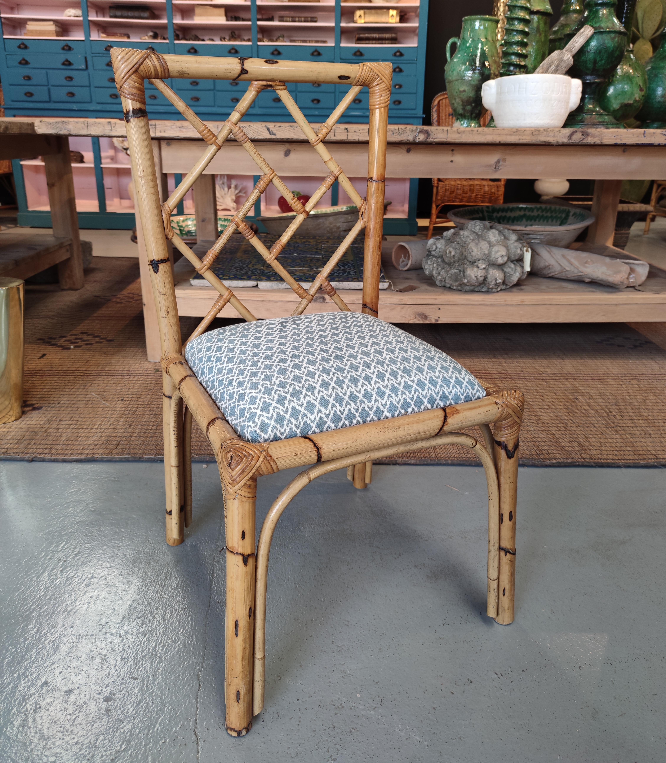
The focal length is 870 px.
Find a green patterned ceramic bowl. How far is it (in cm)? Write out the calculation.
Location: (531, 220)
Edges: (448, 213), (590, 223)
Apparent size = sqrt((590 - 448)^2 + (223 - 213)^2) = 142 px
Real size ≈ 52.9 cm
Depth = focal length * real size / apparent size = 870 * 52.9 / 142 = 324.1 cm
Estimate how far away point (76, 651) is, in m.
1.684
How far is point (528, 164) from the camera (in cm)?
259.0
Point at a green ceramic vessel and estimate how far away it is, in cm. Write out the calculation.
Location: (471, 68)
Edges: (461, 126), (480, 16)
Apparent size = sqrt((480 - 461)^2 + (126 - 16)^2) = 112 px
Real size ≈ 34.6 cm
Depth = focal length * real size / apparent size = 870 * 34.6 / 112 = 268.8 cm
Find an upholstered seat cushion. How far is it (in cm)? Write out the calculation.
Location: (323, 374)
Edges: (190, 367), (483, 387)
Apparent size = sqrt((483 - 190)^2 + (387 - 367)^2) = 294 px
Real size ≈ 53.8 cm
Depth = focal length * real size / apparent size = 870 * 53.8 / 294 = 159.2 cm
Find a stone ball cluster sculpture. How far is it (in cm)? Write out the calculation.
Location: (477, 258)
Edges: (423, 260), (529, 255)
Apparent size = sqrt((529 - 423)^2 + (260 - 255)^2) = 106 px
Real size ≈ 33.0 cm
Depth = focal length * real size / apparent size = 870 * 33.0 / 106 = 270.8 cm
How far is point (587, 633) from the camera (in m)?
1.738
